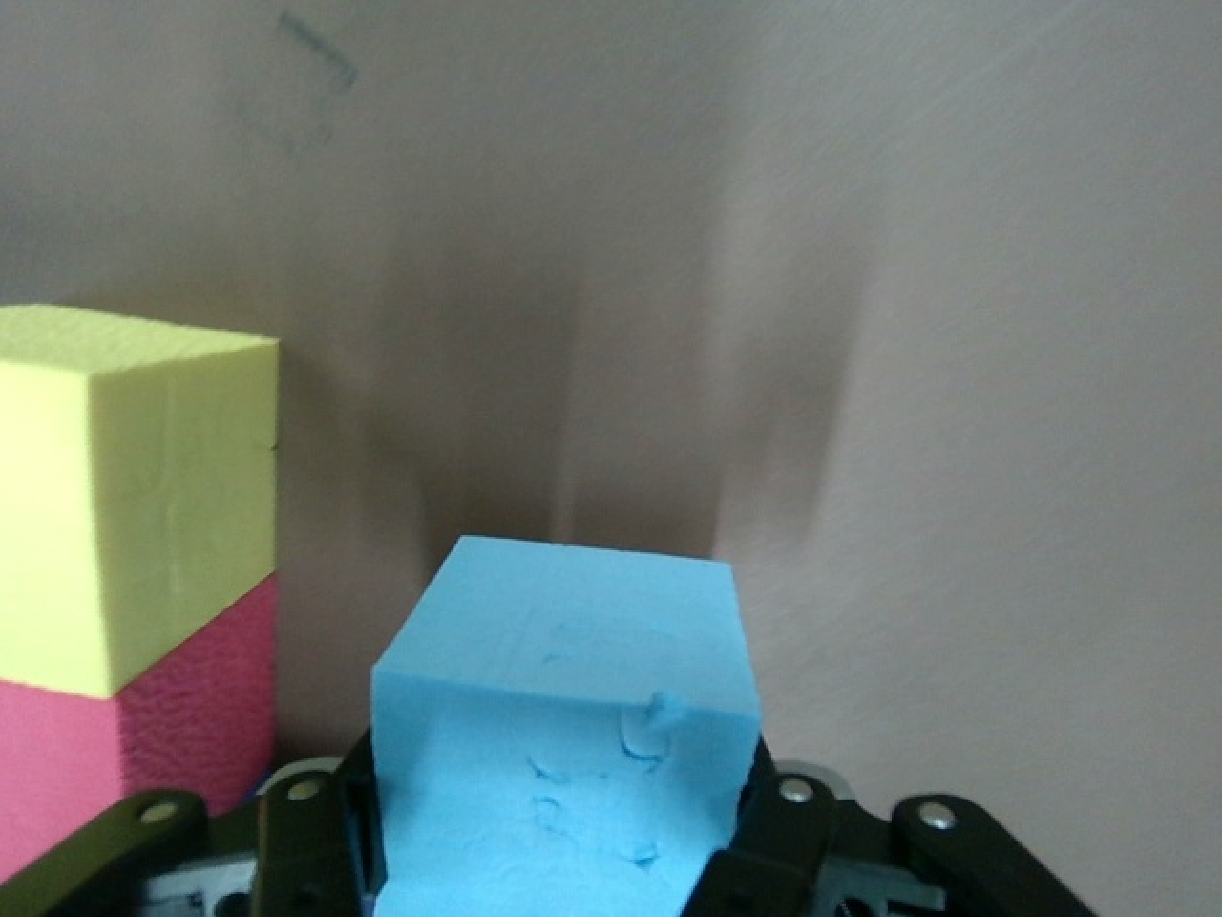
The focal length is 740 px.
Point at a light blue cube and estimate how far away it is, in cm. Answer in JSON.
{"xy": [566, 702], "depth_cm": 11.4}
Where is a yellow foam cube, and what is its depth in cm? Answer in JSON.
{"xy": [138, 421], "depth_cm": 13.4}
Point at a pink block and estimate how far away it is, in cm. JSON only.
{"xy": [193, 725], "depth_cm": 16.5}
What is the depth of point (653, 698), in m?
0.115
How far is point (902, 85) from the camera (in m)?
0.152
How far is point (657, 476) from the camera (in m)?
0.178
